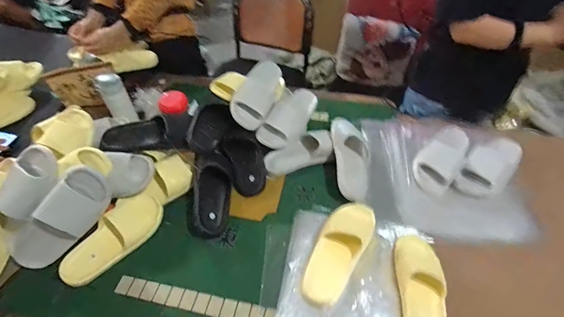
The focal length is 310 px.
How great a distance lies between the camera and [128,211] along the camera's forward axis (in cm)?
75.3

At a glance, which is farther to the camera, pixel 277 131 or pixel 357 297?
pixel 277 131

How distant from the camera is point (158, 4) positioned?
1019 millimetres

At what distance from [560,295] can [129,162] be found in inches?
39.71

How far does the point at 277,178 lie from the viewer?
33.79 inches

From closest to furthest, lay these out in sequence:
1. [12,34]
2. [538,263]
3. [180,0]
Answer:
1. [538,263]
2. [180,0]
3. [12,34]

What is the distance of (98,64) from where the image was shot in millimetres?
878

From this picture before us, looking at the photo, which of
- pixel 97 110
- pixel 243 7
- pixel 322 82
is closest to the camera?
pixel 97 110

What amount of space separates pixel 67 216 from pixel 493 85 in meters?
1.205

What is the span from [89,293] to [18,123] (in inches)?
20.65

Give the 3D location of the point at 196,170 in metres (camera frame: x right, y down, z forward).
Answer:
(-0.225, 0.032, 0.816)

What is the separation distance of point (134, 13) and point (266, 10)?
1.044m

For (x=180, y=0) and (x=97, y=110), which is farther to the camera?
(x=180, y=0)

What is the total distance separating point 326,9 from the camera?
210.9 cm

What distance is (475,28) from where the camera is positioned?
79.2 cm

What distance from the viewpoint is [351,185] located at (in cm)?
78.2

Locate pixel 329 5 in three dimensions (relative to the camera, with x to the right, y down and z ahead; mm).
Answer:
(319, -1030, 2092)

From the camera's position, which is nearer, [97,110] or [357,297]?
[357,297]

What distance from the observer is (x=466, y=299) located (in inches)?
30.96

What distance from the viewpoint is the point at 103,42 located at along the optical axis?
100.1cm

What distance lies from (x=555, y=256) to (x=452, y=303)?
0.843ft

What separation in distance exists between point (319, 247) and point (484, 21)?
0.694 m

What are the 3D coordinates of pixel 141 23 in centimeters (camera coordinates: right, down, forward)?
(-46.4, -44.4, 102.3)
